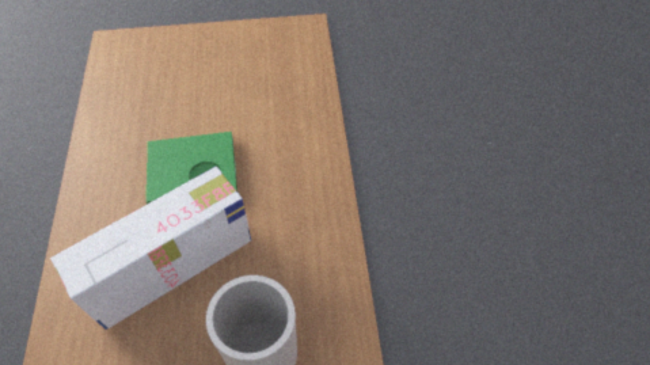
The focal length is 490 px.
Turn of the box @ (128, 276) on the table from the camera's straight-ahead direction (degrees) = 51
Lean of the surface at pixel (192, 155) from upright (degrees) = 90
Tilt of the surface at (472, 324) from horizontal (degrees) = 0
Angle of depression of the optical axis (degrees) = 54
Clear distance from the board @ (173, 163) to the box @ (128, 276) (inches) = 0.5
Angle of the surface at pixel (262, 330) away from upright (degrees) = 89
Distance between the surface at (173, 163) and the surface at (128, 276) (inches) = 5.1
